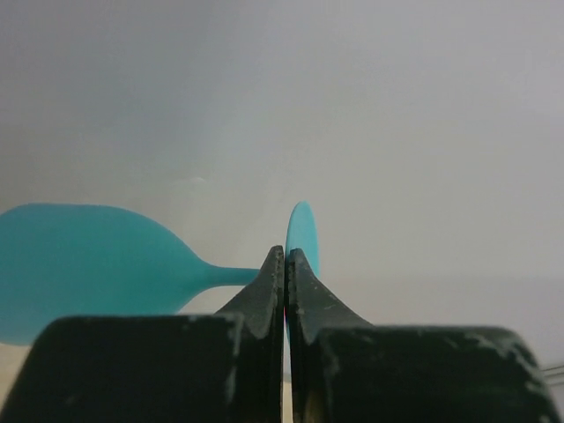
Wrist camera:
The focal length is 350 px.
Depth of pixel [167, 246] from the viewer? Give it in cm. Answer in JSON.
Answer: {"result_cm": 18.2}
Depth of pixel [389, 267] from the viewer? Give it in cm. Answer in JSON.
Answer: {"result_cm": 40.9}
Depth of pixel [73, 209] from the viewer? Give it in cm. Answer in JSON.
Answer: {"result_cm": 18.4}
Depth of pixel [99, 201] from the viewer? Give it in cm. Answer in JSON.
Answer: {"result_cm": 28.8}
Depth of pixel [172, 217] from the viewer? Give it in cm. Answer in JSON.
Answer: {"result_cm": 31.1}
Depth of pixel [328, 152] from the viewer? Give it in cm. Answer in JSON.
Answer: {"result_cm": 26.4}
